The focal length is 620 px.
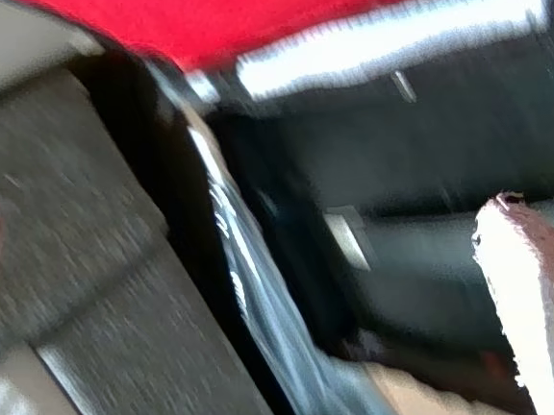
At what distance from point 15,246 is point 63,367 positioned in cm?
16.0

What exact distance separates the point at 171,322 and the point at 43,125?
11.44 inches

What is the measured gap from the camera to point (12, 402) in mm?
685

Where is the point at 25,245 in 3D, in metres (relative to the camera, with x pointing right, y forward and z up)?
(-0.288, 0.680, -0.042)

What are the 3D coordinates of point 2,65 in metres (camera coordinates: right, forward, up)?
(-0.276, 0.605, 0.143)

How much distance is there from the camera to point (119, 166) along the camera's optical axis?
0.744 m

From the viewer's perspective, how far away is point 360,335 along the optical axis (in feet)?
1.404

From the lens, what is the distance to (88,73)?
781 millimetres

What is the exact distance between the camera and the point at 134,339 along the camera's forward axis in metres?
0.757

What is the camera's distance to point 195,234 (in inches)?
32.72

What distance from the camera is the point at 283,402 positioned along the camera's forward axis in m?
0.857

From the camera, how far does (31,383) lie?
699 mm

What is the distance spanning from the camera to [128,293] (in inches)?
29.99

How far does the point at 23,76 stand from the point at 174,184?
238mm

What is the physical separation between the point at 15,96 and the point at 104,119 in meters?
0.114

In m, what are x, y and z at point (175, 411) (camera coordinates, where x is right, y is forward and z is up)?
(-0.130, 0.772, -0.262)

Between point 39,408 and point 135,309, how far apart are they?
0.166 metres

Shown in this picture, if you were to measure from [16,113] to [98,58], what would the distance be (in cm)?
13.8
